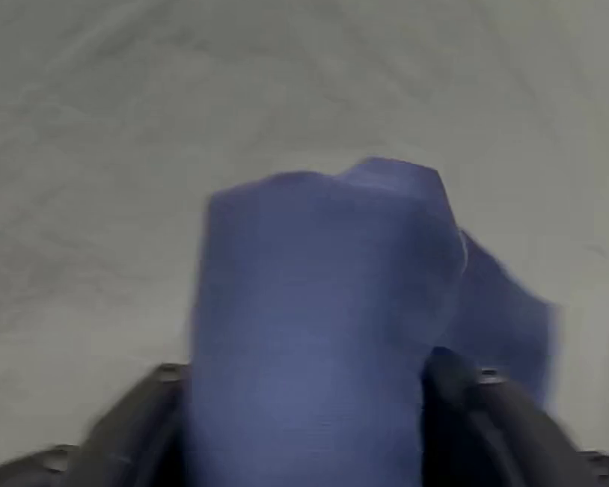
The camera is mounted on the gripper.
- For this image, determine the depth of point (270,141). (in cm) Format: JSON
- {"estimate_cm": 19.8}
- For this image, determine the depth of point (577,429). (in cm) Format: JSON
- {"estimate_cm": 24.9}
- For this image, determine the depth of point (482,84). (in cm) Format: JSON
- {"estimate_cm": 27.6}
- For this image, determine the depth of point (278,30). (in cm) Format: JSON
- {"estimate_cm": 21.1}
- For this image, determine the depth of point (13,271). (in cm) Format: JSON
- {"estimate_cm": 14.9}
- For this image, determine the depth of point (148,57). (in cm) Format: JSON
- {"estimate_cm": 18.4}
